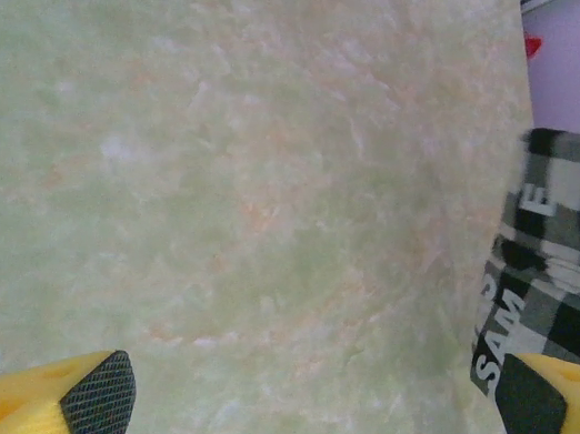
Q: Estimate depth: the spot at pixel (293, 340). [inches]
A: 14.4 inches
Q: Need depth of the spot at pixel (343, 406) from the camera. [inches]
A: 15.4 inches
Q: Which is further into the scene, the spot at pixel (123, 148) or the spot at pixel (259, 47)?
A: the spot at pixel (259, 47)
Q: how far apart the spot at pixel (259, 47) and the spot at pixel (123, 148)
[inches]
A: 5.9 inches
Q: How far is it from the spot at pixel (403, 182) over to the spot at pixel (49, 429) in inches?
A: 17.2 inches
